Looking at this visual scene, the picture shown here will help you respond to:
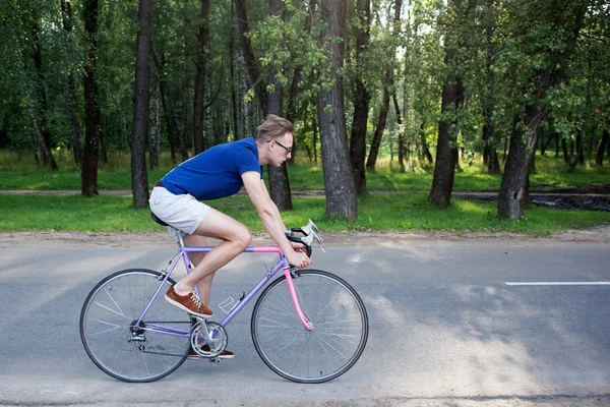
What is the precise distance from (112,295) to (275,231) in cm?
134

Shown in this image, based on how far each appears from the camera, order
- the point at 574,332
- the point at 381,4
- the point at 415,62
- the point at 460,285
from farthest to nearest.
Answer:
the point at 381,4
the point at 415,62
the point at 460,285
the point at 574,332

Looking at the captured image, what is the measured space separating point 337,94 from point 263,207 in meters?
10.6

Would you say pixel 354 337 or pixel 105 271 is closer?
pixel 354 337

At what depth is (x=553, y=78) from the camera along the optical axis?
47.5 feet

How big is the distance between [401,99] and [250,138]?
149ft

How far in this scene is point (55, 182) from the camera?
2819cm

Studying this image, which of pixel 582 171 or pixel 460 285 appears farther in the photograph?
pixel 582 171

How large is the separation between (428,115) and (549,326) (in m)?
11.2

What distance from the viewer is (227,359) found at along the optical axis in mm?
5309

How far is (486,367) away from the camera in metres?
5.19

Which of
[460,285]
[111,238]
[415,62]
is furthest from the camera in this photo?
[415,62]

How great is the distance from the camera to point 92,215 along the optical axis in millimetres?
16188

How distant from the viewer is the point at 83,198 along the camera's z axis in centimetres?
2205

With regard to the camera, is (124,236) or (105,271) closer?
(105,271)

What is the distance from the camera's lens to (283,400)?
4.44 m

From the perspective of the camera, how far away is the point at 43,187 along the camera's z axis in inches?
1069

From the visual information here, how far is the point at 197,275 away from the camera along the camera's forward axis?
456 centimetres

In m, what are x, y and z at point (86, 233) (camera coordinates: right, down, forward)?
(-4.26, 0.59, 12.57)

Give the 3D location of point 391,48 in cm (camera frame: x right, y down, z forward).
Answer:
(204, -364, 1510)

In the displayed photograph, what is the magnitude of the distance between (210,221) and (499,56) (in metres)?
10.6

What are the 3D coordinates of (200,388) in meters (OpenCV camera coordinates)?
(-0.75, 1.33, 4.64)

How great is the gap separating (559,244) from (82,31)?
15499 mm
